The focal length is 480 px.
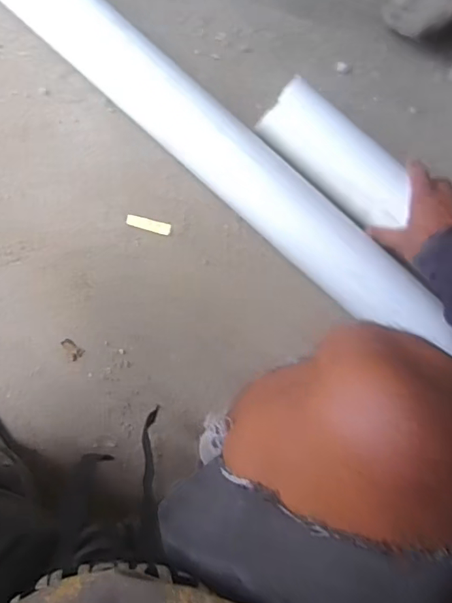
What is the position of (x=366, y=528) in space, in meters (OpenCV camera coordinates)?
(0.069, 0.113, 0.285)

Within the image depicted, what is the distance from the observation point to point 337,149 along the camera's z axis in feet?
1.982

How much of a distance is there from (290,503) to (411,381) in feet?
0.334

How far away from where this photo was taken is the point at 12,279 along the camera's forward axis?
0.645m

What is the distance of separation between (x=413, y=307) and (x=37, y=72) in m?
0.574

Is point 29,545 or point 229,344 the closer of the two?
point 29,545

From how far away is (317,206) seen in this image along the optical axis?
0.599m

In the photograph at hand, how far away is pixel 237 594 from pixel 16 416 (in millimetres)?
430

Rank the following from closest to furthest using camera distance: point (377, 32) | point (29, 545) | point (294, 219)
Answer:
1. point (29, 545)
2. point (294, 219)
3. point (377, 32)

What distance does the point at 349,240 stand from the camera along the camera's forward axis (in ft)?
1.985

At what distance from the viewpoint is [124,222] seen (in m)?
0.657

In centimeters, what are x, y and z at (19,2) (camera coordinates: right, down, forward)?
(-25.4, -37.1, 50.8)

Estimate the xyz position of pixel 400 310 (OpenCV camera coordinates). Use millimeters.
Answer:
(194, 3, 595)

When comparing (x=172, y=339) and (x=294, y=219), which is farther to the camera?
(x=172, y=339)

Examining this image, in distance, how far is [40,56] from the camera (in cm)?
59.9

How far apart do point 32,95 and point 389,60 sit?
1.676 ft

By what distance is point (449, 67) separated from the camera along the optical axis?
690 mm

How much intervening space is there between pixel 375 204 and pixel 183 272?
0.875 feet

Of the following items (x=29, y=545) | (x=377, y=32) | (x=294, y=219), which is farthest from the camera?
(x=377, y=32)

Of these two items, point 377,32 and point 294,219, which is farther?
point 377,32

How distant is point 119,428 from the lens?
0.695 metres

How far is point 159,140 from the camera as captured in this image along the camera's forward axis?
57.9 centimetres

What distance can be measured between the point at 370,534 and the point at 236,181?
0.412m
